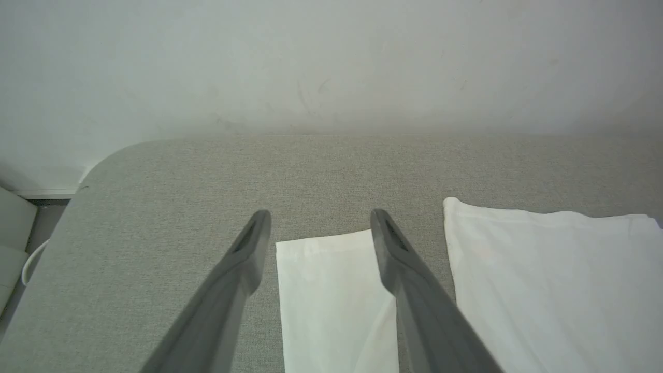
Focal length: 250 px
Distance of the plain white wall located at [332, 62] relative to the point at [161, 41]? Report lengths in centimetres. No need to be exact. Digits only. 24
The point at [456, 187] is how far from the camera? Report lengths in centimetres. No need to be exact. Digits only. 30
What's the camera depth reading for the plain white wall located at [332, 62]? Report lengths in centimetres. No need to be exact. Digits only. 37
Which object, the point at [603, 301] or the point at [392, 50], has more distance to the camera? point at [392, 50]
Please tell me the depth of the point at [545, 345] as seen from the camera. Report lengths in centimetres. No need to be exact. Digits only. 20
